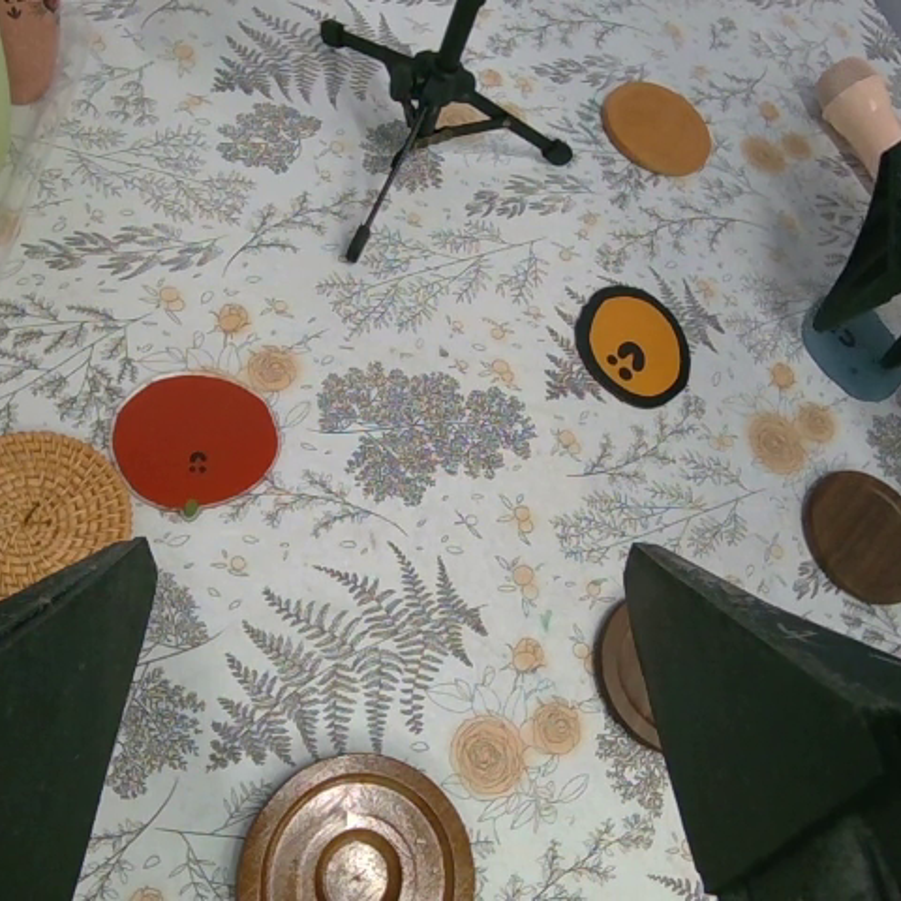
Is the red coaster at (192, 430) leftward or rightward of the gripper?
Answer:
left
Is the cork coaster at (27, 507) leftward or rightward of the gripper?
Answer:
left
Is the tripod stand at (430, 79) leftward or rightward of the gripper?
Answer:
right
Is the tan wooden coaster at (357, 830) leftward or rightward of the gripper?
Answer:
left
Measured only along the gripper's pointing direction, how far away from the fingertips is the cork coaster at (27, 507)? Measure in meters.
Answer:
0.154
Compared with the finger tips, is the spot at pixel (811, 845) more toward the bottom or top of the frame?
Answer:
bottom
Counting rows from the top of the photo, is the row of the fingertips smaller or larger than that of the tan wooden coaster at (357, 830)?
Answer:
smaller
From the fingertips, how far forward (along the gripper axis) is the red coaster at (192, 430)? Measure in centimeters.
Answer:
20.8
